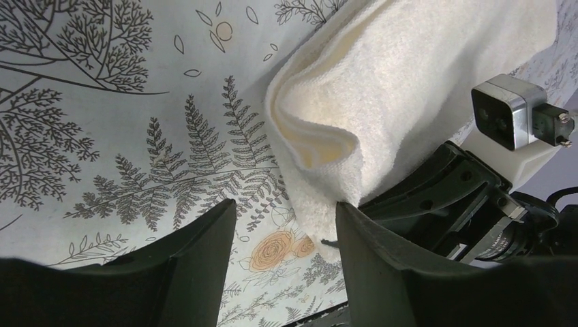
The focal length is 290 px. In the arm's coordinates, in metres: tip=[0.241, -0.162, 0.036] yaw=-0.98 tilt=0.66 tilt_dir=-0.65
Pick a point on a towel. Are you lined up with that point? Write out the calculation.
Towel: at (368, 101)
Going straight down, the gripper lands at: (253, 172)
Gap right in the picture ≈ 0.074 m
Gap up in the picture ≈ 0.029 m
Picture right, in the arm's axes = (cos(yaw), sin(yaw)) = (cos(-0.98), sin(-0.98)) = (0.557, -0.830)
Picture up, in the arm's axes = (-sin(yaw), cos(yaw)) = (0.830, 0.557)
Move = gap right × picture right + gap up × picture up = 0.074 × (0.557, -0.830) + 0.029 × (0.830, 0.557) = (0.065, -0.045) m
Target = tip + move = (0.241, -0.162) + (0.065, -0.045) = (0.306, -0.207) m
Length of the move = √(0.065² + (-0.045)²) = 0.079 m
Lined up (within 0.02 m)? 0.079 ≥ 0.02, so no
